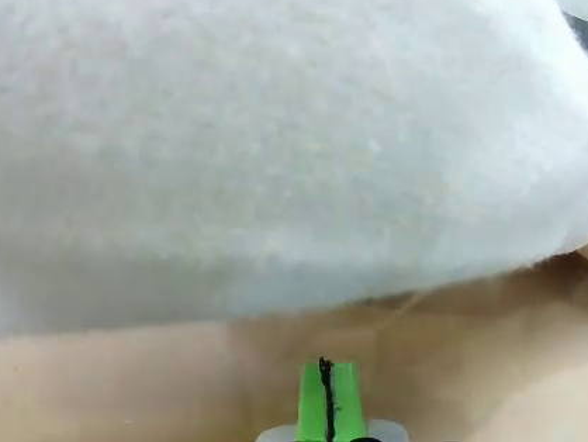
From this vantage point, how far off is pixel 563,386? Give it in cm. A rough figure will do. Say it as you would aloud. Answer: eighteen centimetres
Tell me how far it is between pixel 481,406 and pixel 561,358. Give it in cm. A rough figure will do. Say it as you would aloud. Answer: five centimetres
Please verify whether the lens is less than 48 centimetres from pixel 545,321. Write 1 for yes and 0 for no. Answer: 1
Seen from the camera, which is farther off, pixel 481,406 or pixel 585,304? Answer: pixel 585,304
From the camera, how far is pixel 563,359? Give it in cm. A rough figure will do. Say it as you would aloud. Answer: nineteen centimetres
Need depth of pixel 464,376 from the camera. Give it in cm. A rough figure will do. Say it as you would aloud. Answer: eighteen centimetres
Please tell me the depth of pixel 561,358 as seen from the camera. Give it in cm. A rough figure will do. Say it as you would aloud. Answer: nineteen centimetres
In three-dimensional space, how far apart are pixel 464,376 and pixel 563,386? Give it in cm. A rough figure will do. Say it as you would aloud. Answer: four centimetres
